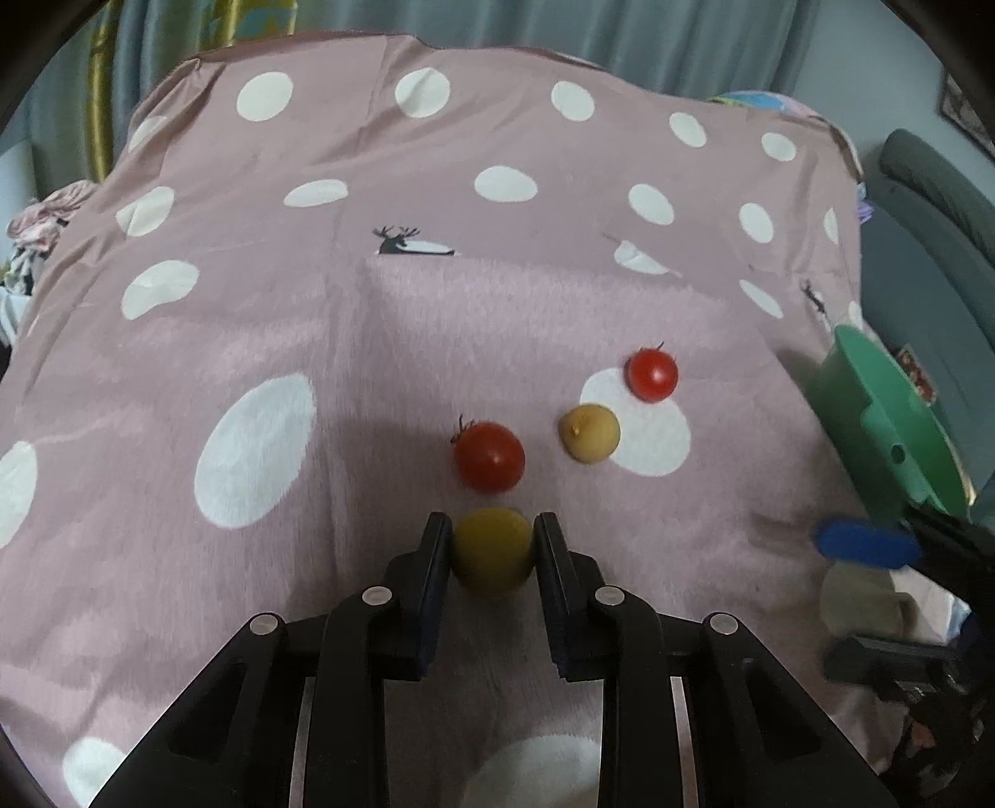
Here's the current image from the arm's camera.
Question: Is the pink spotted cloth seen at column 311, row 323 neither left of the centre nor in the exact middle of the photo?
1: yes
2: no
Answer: 2

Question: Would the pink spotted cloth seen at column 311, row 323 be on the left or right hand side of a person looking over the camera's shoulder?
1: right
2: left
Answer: 2

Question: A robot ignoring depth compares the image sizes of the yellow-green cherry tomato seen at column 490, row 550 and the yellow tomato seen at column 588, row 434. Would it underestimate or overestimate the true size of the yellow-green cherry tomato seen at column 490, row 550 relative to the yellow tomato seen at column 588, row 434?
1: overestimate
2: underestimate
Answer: 1

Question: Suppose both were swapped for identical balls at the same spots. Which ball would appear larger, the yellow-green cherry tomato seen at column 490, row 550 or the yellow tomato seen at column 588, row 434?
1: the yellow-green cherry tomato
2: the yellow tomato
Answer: 1

